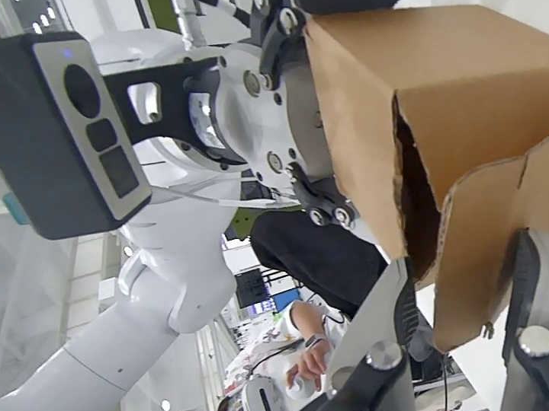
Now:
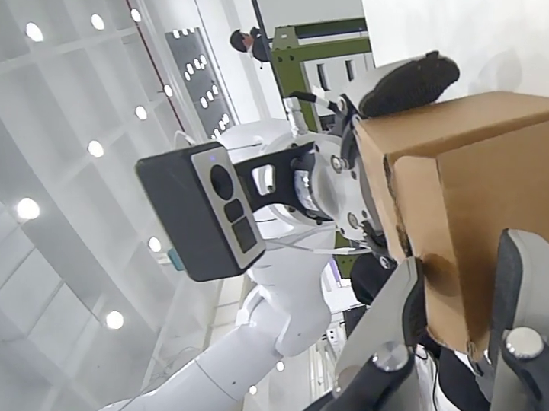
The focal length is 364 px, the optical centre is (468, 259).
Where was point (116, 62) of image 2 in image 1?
out of view
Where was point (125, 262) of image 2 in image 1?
out of view
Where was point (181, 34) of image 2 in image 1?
out of view
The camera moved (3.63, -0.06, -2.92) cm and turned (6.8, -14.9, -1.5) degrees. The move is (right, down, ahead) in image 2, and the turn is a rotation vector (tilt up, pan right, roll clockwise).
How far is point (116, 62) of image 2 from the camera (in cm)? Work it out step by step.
Match in image 1: out of view, so can't triangulate
Estimated depth ≈ 509.0 cm
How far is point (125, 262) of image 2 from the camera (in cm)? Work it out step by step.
Match in image 1: out of view, so can't triangulate
Estimated depth ≈ 470.6 cm
